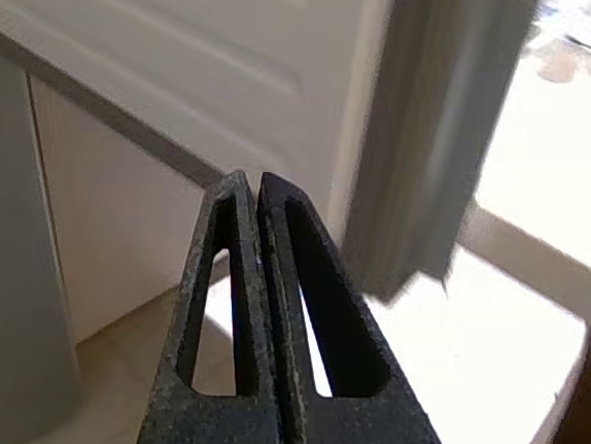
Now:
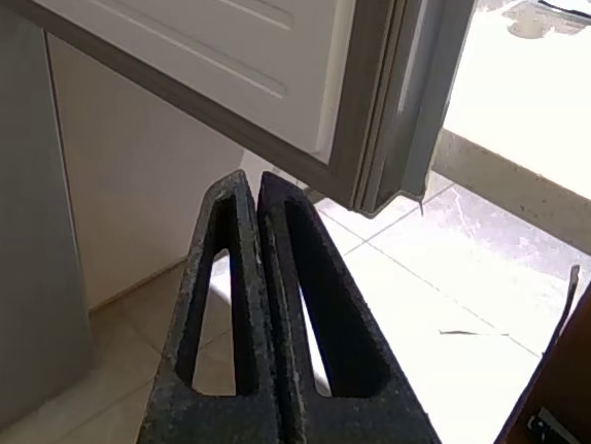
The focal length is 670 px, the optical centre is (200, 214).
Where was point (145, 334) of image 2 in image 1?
[136, 366]
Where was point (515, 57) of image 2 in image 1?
[541, 102]
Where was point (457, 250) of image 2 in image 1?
[461, 274]
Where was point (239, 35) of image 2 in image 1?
[237, 93]
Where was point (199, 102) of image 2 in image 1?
[191, 161]
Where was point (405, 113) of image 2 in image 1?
[430, 190]
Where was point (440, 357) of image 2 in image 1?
[444, 390]
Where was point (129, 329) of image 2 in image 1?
[119, 361]
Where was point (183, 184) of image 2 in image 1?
[176, 209]
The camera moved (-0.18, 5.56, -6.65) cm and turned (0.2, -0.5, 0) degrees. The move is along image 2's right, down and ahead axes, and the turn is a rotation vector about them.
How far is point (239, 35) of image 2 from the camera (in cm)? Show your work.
In image 1: (237, 93)
Lens distortion: small
With the camera's turn undone = (237, 93) rotated by (-0.2, 0.5, 0) degrees = (243, 95)
Disparity in y = 95 − 35 = 60 px
Pixels from centre = 95 − 214 = -119 px
Depth = (focal length × move down − pixels from centre × move ahead) / disparity = (670 × 5.56 − (-119) × (-6.65)) / 60 = (3725.2 − 791.35) / 60 = 2933.85 / 60 = 48.9 cm
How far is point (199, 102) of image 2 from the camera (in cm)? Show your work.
In image 1: (191, 161)
Lens distortion: small
With the camera's turn undone = (191, 161) rotated by (-0.2, 0.5, 0) degrees = (197, 163)
Disparity in y = 163 − 102 = 61 px
Pixels from centre = 163 − 214 = -51 px
Depth = (focal length × move down − pixels from centre × move ahead) / disparity = (670 × 5.56 − (-51) × (-6.65)) / 61 = (3725.2 − 339.15) / 61 = 3386.05 / 61 = 55.5 cm
